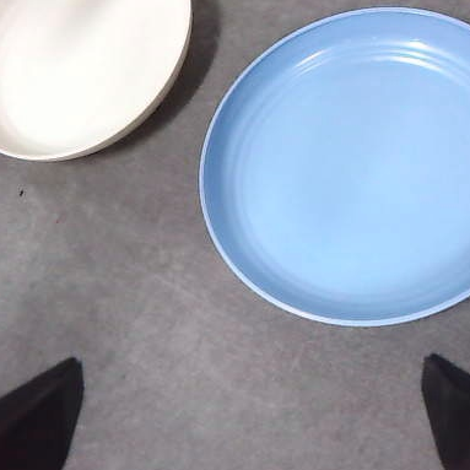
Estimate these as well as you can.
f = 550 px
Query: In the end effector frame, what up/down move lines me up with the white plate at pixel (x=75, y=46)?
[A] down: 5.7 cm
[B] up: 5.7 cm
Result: B
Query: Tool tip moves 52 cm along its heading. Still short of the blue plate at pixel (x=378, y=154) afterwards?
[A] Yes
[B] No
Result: B
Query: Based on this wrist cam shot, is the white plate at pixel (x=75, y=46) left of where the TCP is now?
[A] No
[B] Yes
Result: B
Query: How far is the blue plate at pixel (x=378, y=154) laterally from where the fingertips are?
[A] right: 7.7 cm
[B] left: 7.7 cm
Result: A
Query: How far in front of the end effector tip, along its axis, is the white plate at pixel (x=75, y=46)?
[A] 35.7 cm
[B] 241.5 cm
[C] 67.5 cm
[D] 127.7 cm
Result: A
